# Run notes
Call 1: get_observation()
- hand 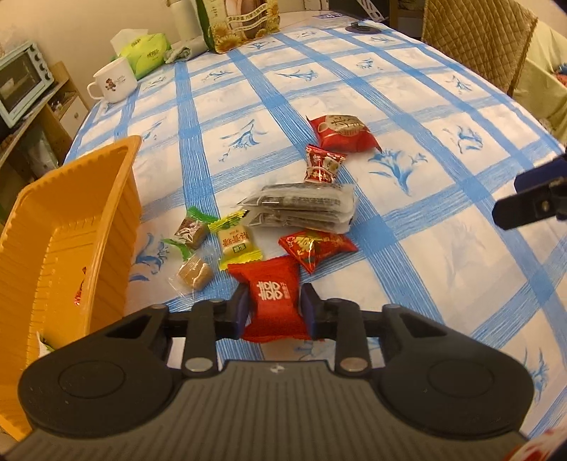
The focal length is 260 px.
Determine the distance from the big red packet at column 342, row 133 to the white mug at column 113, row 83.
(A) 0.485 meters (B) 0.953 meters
A
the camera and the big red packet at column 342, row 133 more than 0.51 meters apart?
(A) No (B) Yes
A
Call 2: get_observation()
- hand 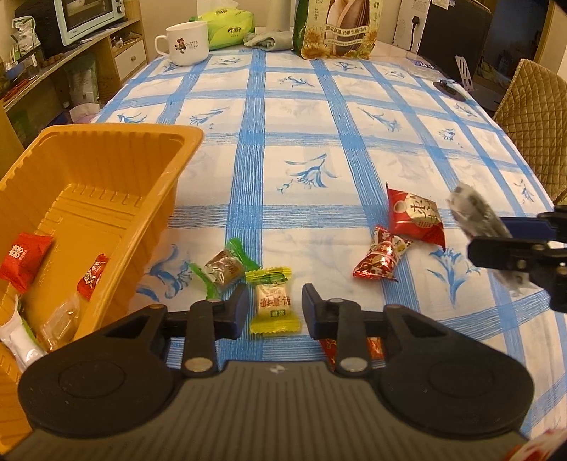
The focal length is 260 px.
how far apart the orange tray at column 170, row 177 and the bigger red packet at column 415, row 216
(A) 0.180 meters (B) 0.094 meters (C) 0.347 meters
A
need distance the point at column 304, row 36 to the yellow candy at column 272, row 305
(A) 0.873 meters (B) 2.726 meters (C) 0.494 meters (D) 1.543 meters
C
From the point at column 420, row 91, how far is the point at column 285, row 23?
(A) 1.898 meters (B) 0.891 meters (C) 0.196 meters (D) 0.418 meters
D
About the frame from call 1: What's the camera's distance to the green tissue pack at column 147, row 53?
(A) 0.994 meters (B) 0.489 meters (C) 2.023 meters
B
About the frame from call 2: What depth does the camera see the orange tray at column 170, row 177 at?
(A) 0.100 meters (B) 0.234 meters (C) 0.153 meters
C
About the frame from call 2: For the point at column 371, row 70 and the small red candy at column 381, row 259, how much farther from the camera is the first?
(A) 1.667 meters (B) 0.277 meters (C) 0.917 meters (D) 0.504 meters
B
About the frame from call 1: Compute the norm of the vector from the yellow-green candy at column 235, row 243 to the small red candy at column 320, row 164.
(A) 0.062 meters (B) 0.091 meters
B
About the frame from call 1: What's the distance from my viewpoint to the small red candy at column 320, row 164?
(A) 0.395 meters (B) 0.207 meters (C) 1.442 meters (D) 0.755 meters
B
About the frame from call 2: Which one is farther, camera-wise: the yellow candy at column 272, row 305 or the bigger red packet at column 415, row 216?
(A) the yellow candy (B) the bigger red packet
B
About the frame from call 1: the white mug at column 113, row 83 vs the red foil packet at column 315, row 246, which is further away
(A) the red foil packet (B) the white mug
B
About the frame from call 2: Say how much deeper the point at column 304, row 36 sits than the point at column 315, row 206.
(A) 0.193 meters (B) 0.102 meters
A
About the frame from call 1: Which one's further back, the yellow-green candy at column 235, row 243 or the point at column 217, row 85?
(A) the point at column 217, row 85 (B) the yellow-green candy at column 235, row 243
A
